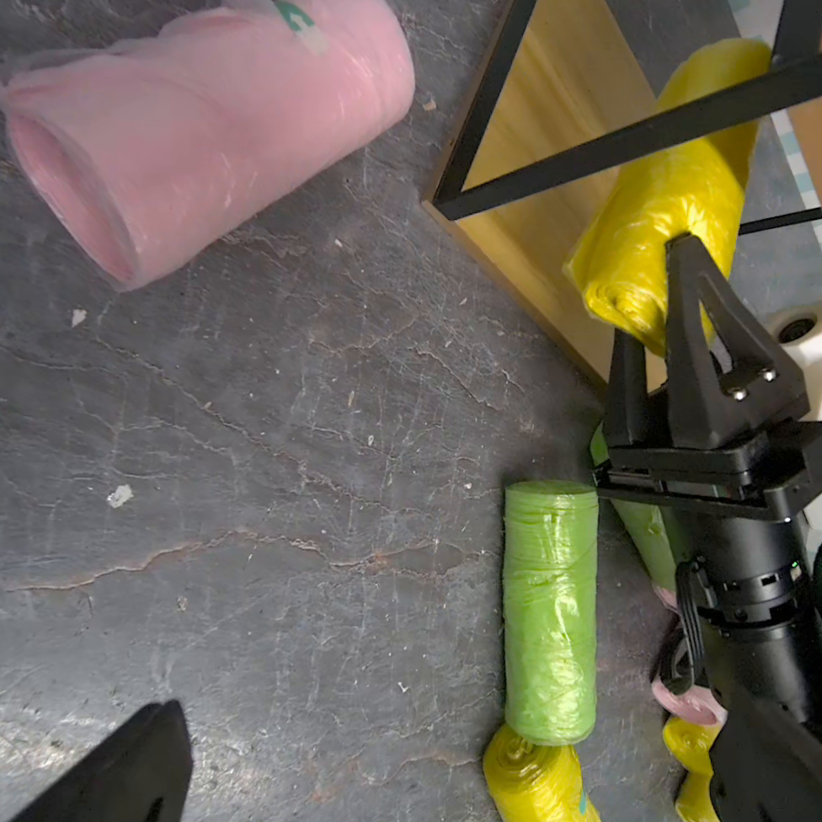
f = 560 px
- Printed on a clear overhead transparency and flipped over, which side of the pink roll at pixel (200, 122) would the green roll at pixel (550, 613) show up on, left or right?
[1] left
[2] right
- [1] left
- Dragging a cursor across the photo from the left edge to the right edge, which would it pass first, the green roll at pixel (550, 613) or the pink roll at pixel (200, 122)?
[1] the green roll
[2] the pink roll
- [2] the pink roll
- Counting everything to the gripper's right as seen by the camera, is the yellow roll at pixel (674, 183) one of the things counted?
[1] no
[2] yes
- [2] yes
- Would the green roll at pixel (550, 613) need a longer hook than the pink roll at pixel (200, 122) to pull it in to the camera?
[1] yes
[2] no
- [1] yes
